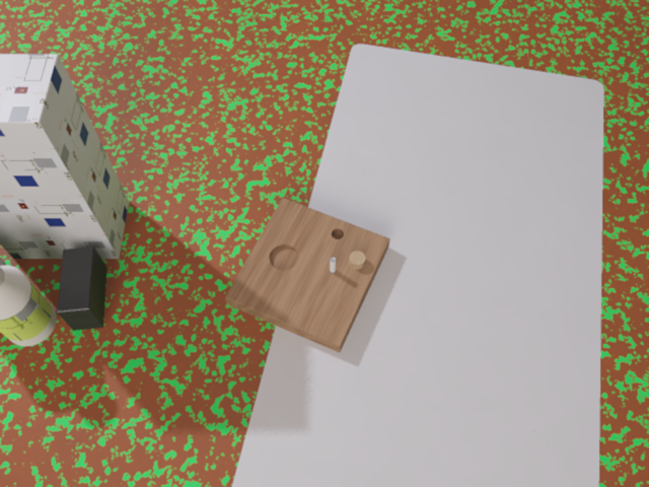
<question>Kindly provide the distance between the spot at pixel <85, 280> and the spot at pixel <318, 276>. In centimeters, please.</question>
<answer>22.9</answer>
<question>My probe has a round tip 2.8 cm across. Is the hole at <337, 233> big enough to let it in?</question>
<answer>no</answer>
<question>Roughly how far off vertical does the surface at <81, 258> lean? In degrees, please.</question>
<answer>90</answer>
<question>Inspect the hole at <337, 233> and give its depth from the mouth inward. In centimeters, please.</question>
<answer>1.4</answer>
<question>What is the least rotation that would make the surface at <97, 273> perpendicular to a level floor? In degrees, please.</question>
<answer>0</answer>
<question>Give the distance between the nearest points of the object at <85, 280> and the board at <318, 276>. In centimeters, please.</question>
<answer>12.5</answer>
